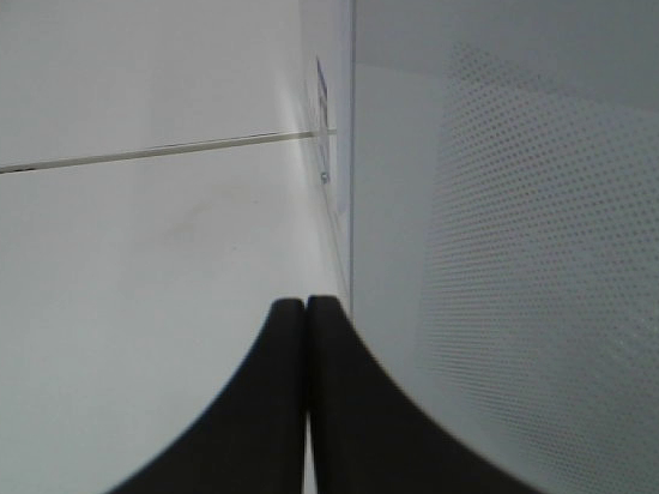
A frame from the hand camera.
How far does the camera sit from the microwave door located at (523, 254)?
Seen from the camera, the microwave door located at (523, 254) lies at a depth of 17.4 centimetres.
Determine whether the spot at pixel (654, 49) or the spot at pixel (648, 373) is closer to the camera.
Checking the spot at pixel (654, 49) against the spot at pixel (648, 373), the one with less depth is the spot at pixel (654, 49).
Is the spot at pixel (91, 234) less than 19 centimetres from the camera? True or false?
False
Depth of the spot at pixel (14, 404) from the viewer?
The depth at the spot at pixel (14, 404) is 31.9 centimetres.
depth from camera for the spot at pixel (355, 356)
The camera is separated from the spot at pixel (355, 356) by 9.4 centimetres.
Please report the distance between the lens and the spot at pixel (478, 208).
The spot at pixel (478, 208) has a depth from the camera of 18.1 centimetres.
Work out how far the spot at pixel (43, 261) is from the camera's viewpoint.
The image puts the spot at pixel (43, 261) at a depth of 40.1 centimetres.
